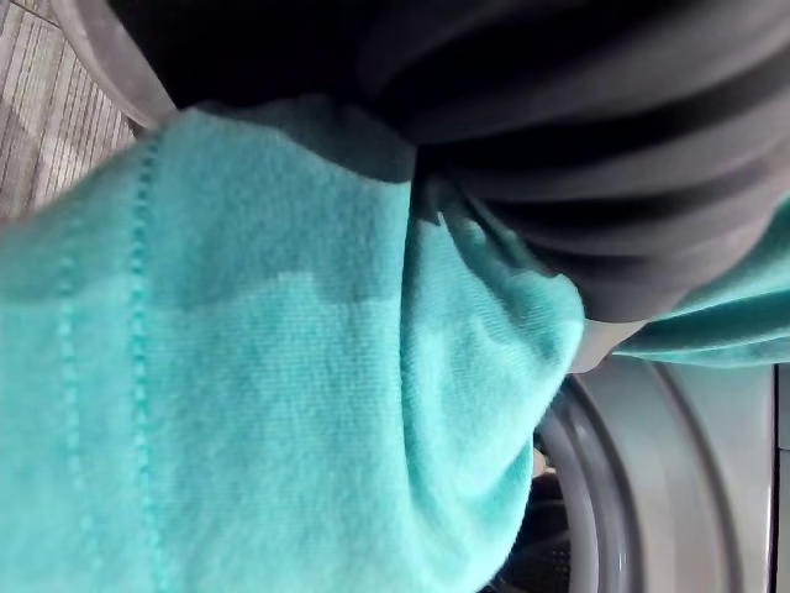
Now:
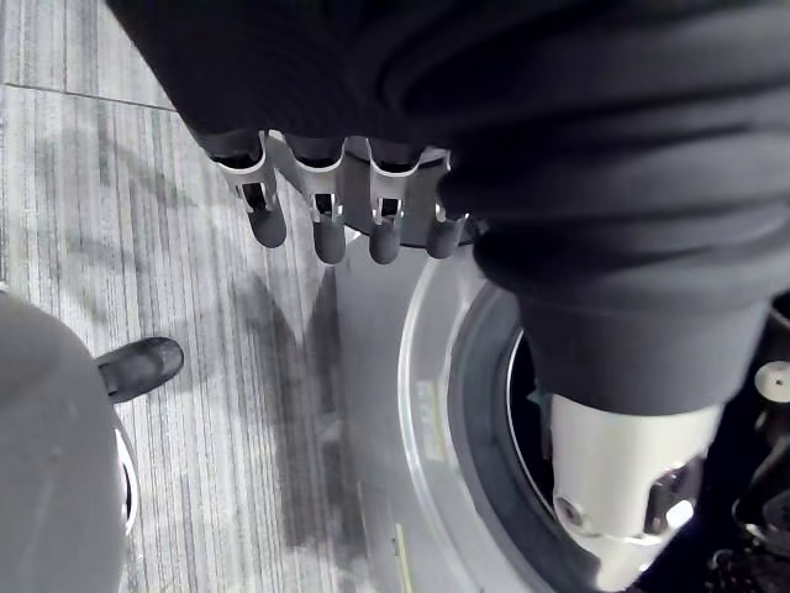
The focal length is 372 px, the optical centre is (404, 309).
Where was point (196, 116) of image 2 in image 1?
on the gripper
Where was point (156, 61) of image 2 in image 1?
on the gripper
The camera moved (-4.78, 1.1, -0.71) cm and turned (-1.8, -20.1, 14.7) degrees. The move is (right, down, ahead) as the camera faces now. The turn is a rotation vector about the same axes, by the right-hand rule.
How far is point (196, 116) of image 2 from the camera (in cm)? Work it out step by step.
Same point in image 1: it moves with the camera, so can't triangulate
Estimated depth ≈ 9.0 cm
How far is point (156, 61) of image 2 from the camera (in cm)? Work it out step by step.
Same point in image 1: it moves with the camera, so can't triangulate
Estimated depth ≈ 7.2 cm
